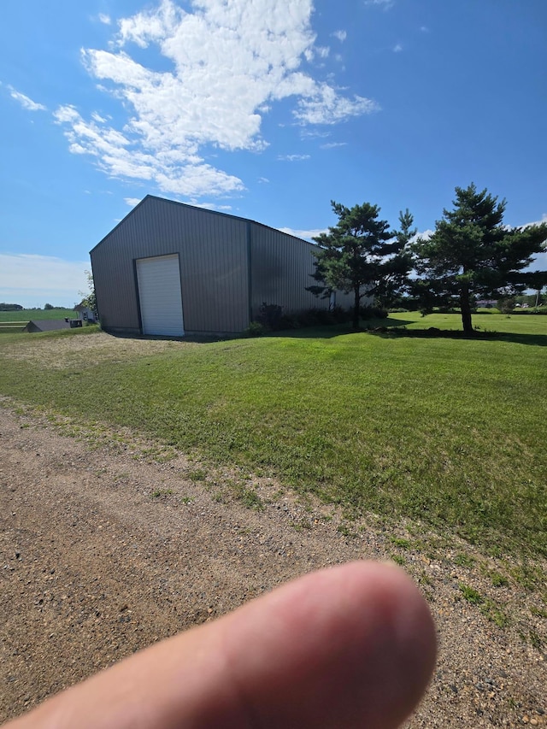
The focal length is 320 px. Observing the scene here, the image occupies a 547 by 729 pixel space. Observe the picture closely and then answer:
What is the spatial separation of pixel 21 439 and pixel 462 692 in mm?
5529

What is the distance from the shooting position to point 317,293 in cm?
1964

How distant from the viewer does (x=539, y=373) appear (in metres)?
6.62

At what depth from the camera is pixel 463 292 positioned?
13.8m

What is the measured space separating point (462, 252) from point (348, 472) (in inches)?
528

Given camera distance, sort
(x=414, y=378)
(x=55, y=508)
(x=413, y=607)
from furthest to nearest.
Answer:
1. (x=414, y=378)
2. (x=55, y=508)
3. (x=413, y=607)

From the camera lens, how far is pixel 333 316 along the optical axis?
21.6m

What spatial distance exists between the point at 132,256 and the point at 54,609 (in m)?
20.4

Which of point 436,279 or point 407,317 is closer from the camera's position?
point 436,279

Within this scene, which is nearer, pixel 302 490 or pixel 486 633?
pixel 486 633

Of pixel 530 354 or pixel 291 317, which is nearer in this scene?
pixel 530 354

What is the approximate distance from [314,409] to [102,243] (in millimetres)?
21720

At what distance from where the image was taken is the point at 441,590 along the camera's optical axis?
2072 mm

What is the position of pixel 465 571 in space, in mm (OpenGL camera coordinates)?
(1340, -1444, -2209)

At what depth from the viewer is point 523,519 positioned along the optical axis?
8.79ft

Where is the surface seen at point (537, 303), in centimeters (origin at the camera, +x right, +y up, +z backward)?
(3940, 907, -4728)

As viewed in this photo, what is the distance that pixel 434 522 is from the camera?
2652 mm

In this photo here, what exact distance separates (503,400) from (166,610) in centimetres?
550

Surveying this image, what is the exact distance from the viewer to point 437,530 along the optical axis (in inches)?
102

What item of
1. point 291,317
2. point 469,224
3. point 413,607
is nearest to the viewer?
point 413,607

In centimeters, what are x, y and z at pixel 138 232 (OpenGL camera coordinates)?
(-795, 777, -1869)

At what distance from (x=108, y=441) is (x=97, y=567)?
7.74 ft

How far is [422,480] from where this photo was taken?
319 cm
